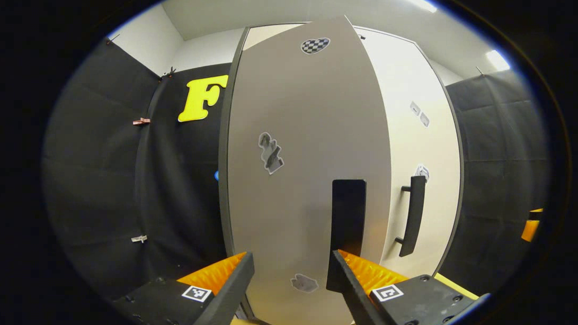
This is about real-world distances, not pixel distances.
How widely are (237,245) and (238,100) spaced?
0.315 meters

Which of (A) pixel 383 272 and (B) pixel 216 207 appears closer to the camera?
(A) pixel 383 272

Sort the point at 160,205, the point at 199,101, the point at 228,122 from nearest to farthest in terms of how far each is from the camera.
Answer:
1. the point at 228,122
2. the point at 160,205
3. the point at 199,101

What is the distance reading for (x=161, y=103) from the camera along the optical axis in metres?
0.754

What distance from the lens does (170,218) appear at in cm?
70.7

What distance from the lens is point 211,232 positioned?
2.468ft

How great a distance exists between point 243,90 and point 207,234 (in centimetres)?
81.6

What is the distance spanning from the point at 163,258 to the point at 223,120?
101.4 cm

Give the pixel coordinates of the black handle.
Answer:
[347, 214]

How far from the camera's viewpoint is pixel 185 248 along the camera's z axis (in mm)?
703

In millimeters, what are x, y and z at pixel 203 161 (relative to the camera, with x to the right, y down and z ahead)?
(-437, -14, 786)

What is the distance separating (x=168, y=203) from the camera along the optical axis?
71.7cm

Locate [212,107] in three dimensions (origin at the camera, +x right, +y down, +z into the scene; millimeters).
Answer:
(-414, -346, 816)

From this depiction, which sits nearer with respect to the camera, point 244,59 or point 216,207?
point 244,59

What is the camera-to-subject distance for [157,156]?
725 millimetres

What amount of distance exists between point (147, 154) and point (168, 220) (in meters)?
0.435

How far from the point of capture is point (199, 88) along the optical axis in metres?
0.812

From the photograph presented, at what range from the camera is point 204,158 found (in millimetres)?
788
